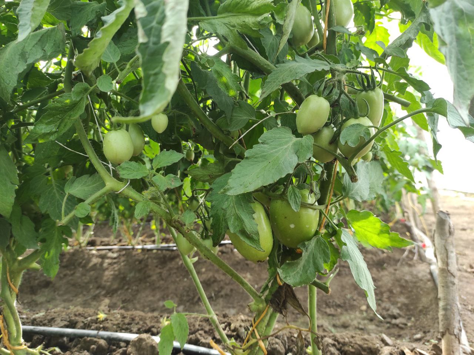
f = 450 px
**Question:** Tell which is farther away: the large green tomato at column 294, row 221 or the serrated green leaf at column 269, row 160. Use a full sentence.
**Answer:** Of the two, the large green tomato at column 294, row 221 and the serrated green leaf at column 269, row 160, the farther is the large green tomato.

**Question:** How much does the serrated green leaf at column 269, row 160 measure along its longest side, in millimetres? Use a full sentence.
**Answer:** The longest measurement of the serrated green leaf at column 269, row 160 is around 105 mm.

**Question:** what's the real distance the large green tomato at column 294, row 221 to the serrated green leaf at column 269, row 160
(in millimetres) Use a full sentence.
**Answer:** The real-world distance between the large green tomato at column 294, row 221 and the serrated green leaf at column 269, row 160 is approximately 114 mm.

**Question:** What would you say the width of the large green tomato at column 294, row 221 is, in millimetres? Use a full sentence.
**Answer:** Width-wise, the large green tomato at column 294, row 221 comes in at 66 mm.

